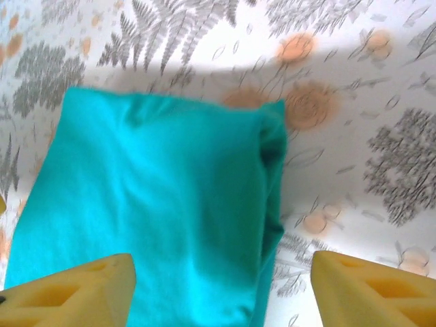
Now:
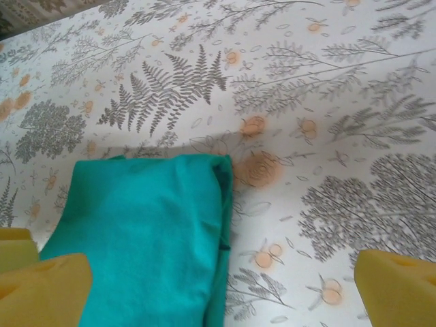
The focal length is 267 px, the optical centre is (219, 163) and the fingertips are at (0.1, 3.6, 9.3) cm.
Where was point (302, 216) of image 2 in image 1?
[369, 166]
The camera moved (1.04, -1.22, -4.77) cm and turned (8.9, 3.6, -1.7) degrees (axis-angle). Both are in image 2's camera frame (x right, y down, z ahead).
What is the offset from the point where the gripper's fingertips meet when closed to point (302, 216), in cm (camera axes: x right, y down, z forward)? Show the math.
In image 1: (369, 166)
Lens distortion: small
Without the rotation = (369, 166) rotated by (-8.9, -3.6, 1.7) degrees = (349, 211)
Parallax in x = 349 - 302 = 47 px
Pixels from centre = 349 - 219 = 130 px
Depth = (focal length * move right - pixels from centre * move ahead) / parallax = (267 * 1.04 - 130 * (-4.77)) / 47 = (277.68 - (-620.1)) / 47 = 897.78 / 47 = 19.1 cm
Right of the camera = (x - centre x) * depth / focal length = (302 - 219) * 19.1 / 267 = 5.9 cm
Down from the camera = (y - centre y) * depth / focal length = (216 - 163) * 19.1 / 267 = 3.8 cm
From the fingertips = (right, down, depth) - fingertips = (5.9, 3.8, 19.1) - (0.1, 3.6, 9.3) = (5.8, 0.2, 9.8) cm
Between the fingers? no
